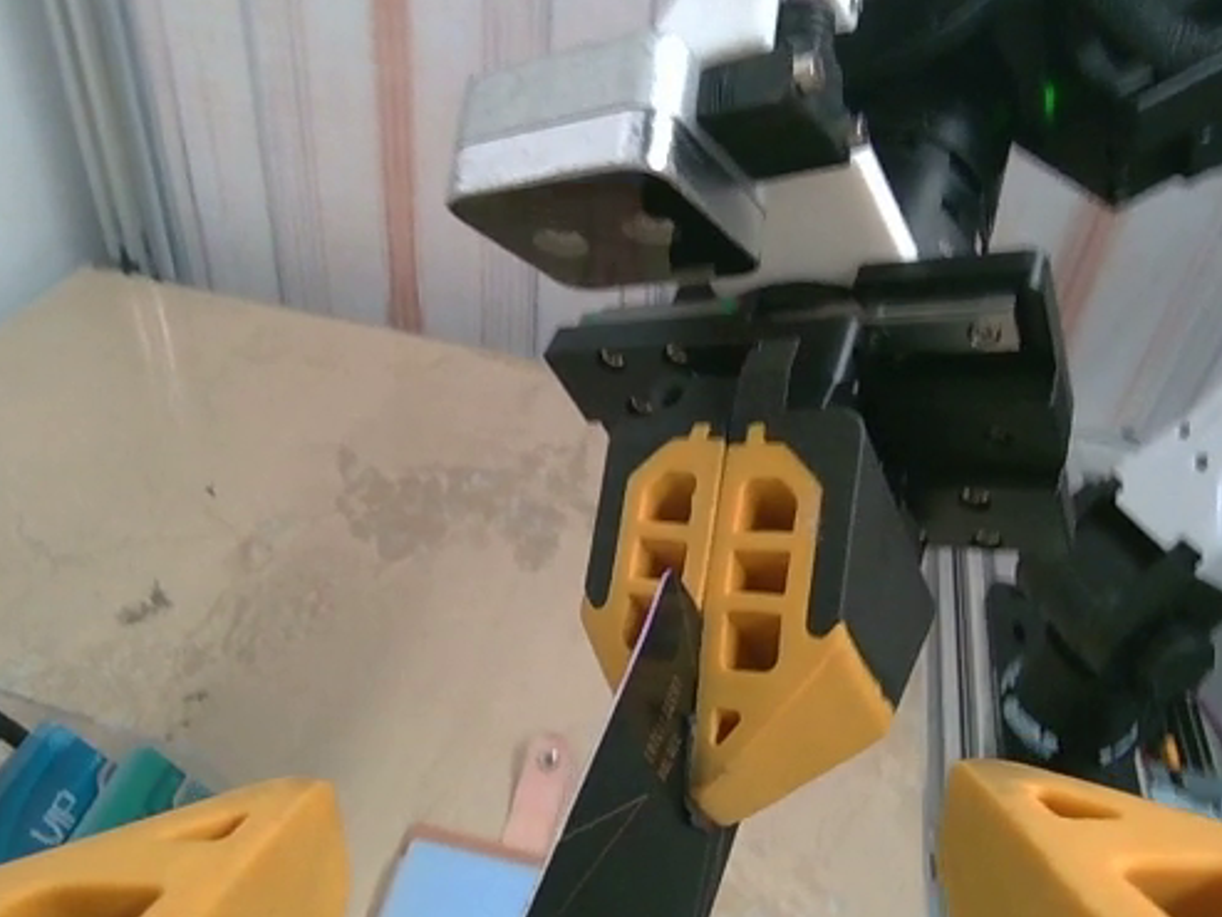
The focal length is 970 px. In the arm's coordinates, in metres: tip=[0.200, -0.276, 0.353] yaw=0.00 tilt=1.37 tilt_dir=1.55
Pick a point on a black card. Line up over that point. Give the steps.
Black card: at (633, 883)
Where the gripper would land: below the image
Error right in the image: about 0.005 m
Error up in the image: about 0.023 m
Image right, in the arm's axes = (cos(yaw), sin(yaw)) = (cos(0.00), sin(0.00)) = (1.000, 0.000)
Image up, in the arm's axes = (-sin(yaw), cos(yaw)) = (0.000, 1.000)
Move = error right * image right + error up * image up = 0.005 * (1.000, 0.000) + 0.023 * (0.000, 1.000) = (0.005, 0.023) m
Target = tip + move = (0.200, -0.276) + (0.005, 0.023) = (0.205, -0.253) m
Distance to move = sqrt(0.005^2 + 0.023^2) = 0.024 m
Lined up to begin with (within 0.02 m)? 0.024 >= 0.02, so no
